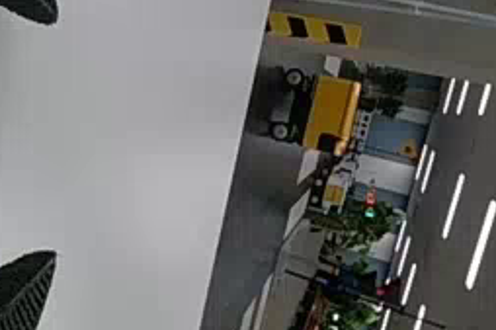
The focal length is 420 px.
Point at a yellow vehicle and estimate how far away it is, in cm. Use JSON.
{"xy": [325, 104], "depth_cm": 405.0}
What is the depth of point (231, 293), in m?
4.317
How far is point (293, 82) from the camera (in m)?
4.196
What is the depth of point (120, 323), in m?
0.389
